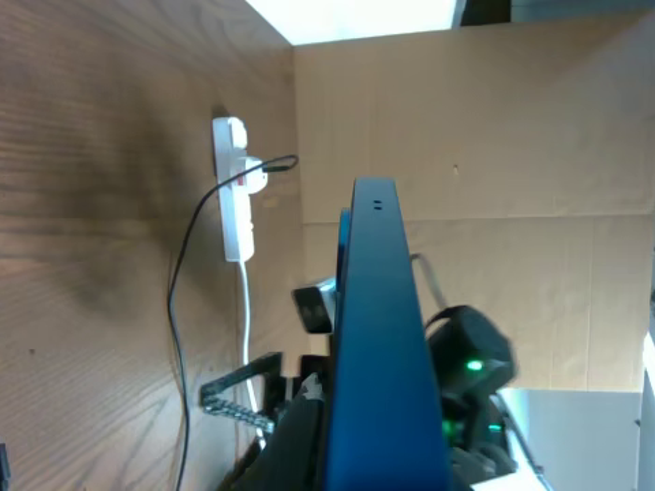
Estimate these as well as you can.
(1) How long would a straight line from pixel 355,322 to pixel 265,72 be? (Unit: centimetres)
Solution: 85.0 centimetres
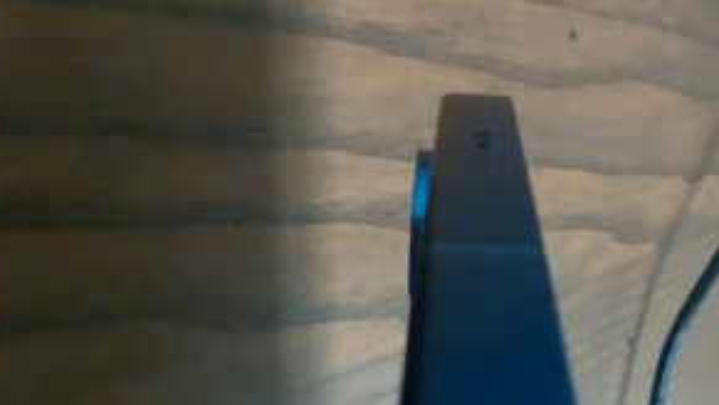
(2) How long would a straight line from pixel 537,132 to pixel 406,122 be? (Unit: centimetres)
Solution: 4.4 centimetres
